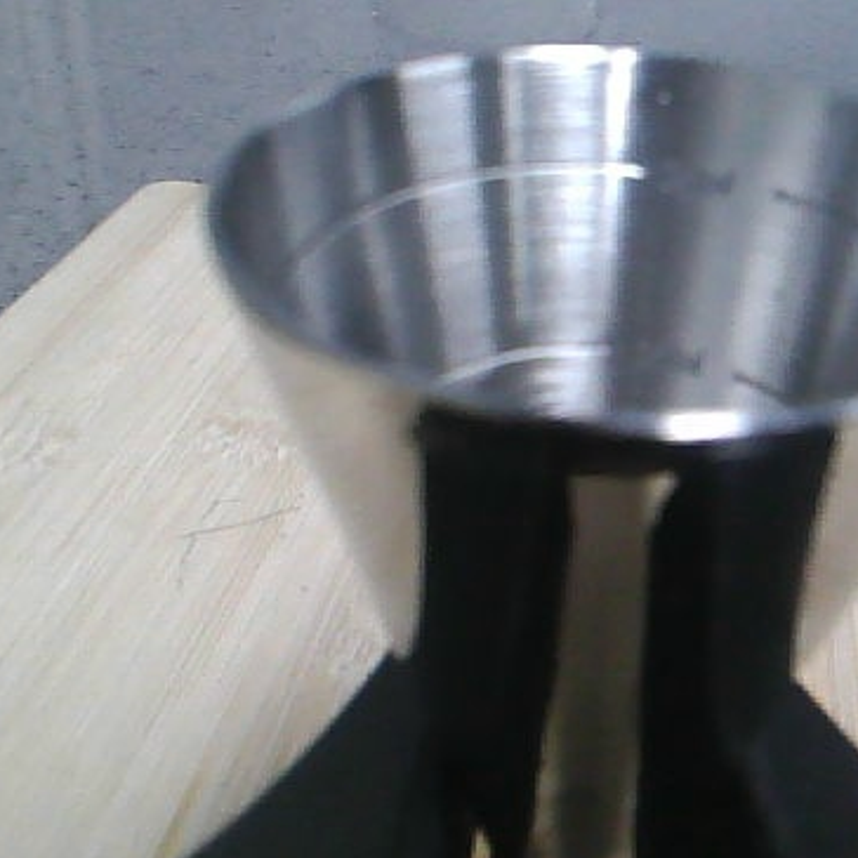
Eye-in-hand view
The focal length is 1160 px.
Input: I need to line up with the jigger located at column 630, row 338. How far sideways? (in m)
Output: 0.004 metres to the right
